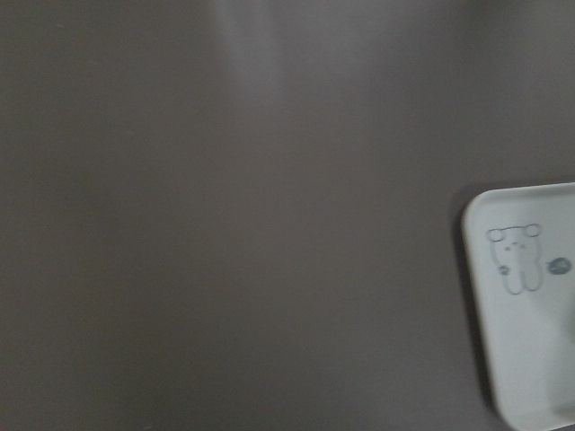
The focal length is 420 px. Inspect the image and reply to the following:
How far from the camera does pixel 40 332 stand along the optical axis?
0.977ft

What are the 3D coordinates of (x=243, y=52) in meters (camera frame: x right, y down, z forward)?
(-0.037, -0.139, 0.350)

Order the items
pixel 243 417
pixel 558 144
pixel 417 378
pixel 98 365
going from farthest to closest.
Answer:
pixel 558 144 → pixel 417 378 → pixel 243 417 → pixel 98 365

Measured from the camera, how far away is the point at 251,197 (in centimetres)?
34.1

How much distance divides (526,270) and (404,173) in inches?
5.91

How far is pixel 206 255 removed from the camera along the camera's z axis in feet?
1.079

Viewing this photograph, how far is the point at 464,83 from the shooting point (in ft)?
1.302

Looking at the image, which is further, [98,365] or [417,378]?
[417,378]

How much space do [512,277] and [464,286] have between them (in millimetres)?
50

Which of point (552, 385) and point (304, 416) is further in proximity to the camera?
point (552, 385)

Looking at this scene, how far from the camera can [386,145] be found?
14.67 inches

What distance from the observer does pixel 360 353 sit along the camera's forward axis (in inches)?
13.80

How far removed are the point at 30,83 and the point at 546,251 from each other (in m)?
0.467

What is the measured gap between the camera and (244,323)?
33.1 cm

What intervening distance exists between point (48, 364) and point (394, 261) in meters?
0.281

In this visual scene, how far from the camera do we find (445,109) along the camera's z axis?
38.9cm

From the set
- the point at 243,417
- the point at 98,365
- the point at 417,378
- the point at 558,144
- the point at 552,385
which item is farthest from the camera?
the point at 558,144

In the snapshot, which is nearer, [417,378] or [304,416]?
[304,416]

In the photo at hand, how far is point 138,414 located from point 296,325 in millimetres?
135

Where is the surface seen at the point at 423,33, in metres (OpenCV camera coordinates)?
(0.127, -0.173, 0.392)

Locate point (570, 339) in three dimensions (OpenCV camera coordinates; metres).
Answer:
(0.269, 0.117, 0.397)

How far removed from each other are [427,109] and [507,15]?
140mm

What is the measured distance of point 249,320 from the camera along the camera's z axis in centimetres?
33.2
